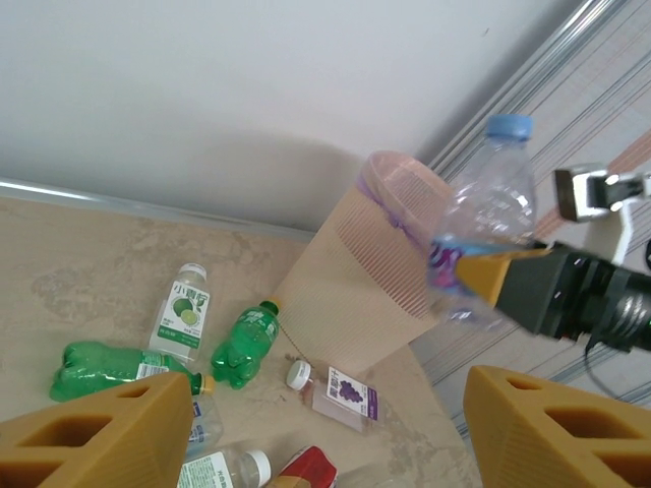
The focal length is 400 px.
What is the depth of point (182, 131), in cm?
66.7
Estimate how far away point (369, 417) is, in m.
0.58
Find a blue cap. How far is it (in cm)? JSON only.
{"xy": [514, 126], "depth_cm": 28.2}
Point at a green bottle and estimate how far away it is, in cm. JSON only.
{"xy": [240, 353], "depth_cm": 50.3}
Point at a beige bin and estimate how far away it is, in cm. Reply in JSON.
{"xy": [351, 294], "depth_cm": 56.5}
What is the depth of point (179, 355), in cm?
46.7
